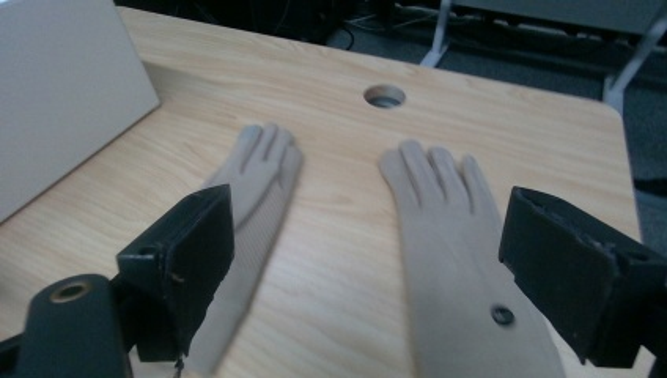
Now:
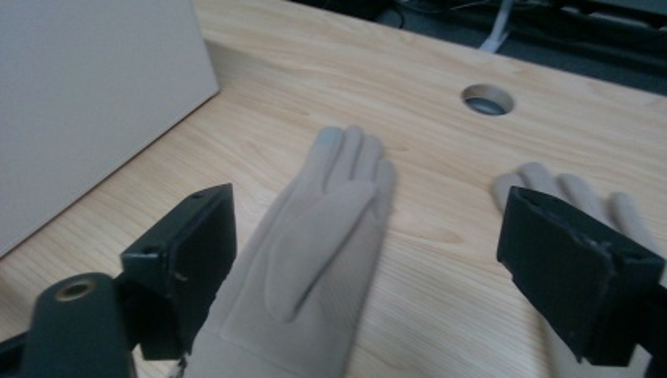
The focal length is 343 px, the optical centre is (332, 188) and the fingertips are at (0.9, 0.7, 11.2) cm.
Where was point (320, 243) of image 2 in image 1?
[236, 209]
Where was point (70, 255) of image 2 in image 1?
[29, 242]
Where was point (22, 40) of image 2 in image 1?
out of view
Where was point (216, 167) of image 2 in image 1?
[156, 164]
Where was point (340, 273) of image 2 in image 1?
[251, 230]
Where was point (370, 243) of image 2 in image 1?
[277, 207]
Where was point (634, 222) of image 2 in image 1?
[475, 176]
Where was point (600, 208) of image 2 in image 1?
[454, 169]
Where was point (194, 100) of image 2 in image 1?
[138, 112]
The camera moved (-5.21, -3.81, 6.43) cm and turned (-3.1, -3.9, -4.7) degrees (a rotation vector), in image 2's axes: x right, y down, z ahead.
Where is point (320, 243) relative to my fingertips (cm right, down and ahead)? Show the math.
In image 1: (236, 209)
Lens distortion: small
Without the rotation = (236, 209) rotated by (3.1, 3.9, 4.7) degrees = (260, 183)
Shift in x = 260 - 320 = -60 px
Pixels from centre = 260 - 332 = -72 px
Depth = (focal length * move right - pixels from centre * move ahead) / shift = (343 * (-5.21) - (-72) * 6.43) / (-60) = (-1787.03 - (-462.96)) / (-60) = -1324.07 / (-60) = 22.1 cm
Right of the camera = (x - centre x) * depth / focal length = (320 - 332) * 22.1 / 343 = -0.8 cm
Down from the camera = (y - centre y) * depth / focal length = (243 - 188) * 22.1 / 343 = 3.5 cm
Offset = (right, down, depth) - fingertips = (-0.8, 3.5, 22.1) - (0.9, 0.7, 11.2) = (-1.7, 2.8, 10.9) cm
Would the fingertips close on that exact spot? no
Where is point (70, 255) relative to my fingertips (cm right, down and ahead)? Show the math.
In image 1: (29, 242)
Lens distortion: small
Without the rotation = (29, 242) rotated by (3.1, 3.9, 4.7) degrees = (67, 198)
Shift in y = 198 - 255 = -57 px
Pixels from centre = 198 - 188 = 10 px
Depth = (focal length * move down - pixels from centre * move ahead) / shift = (343 * (-3.81) - 10 * 6.43) / (-57) = (-1306.83 - 64.3) / (-57) = -1371.13 / (-57) = 24.1 cm
Right of the camera ~ -18.7 cm
Down from the camera ~ 4.8 cm
Offset = (right, down, depth) - fingertips = (-18.7, 4.8, 24.1) - (0.9, 0.7, 11.2) = (-19.6, 4.1, 12.9) cm
Would the fingertips close on that exact spot? no
